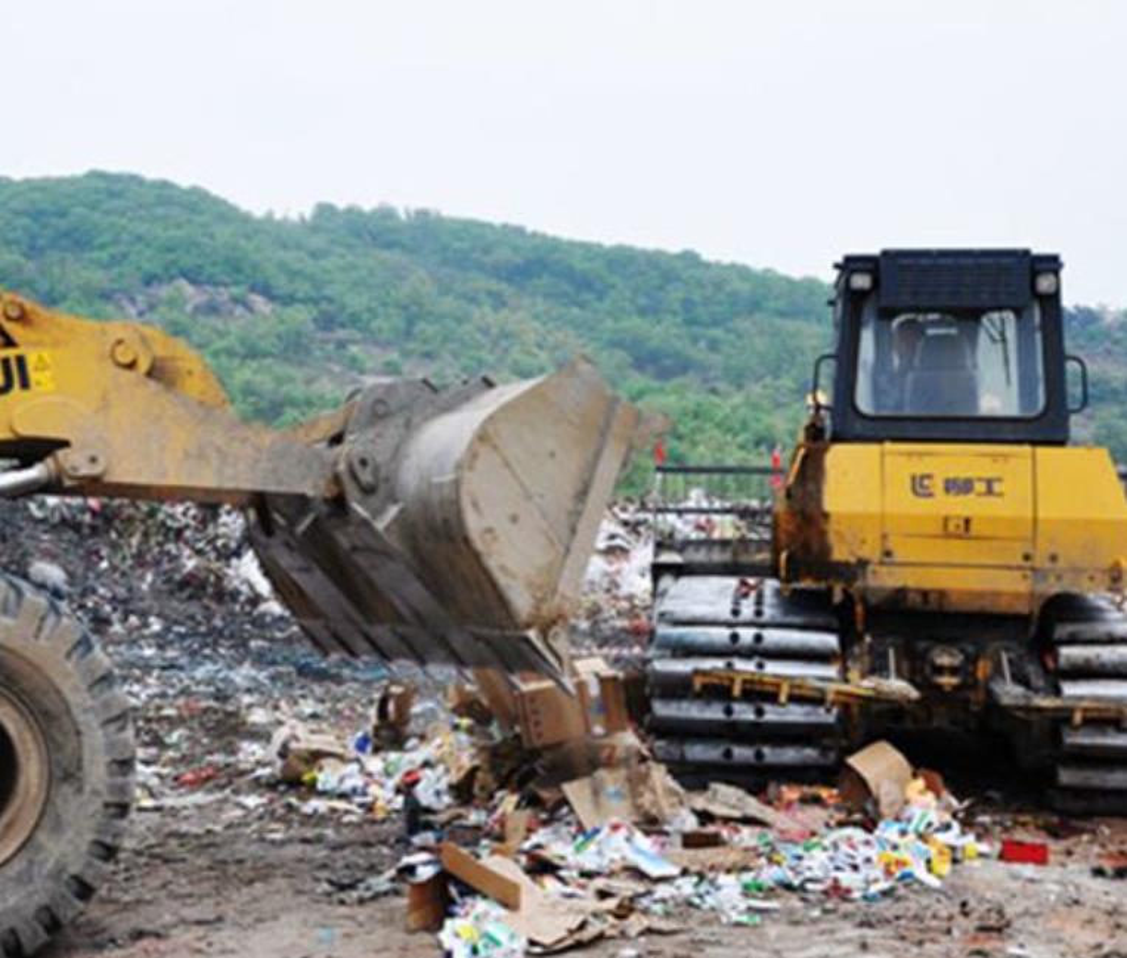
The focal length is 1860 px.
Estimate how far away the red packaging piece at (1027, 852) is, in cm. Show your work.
Endpoints: (999, 850), (1049, 854)
Actual size: about 20.1 cm
Apparent size = sqrt((1049 - 999)^2 + (854 - 850)^2) = 50 px
Depth = focal length * actual size / apparent size = 1860 * 20.1 / 50 = 747.7 cm
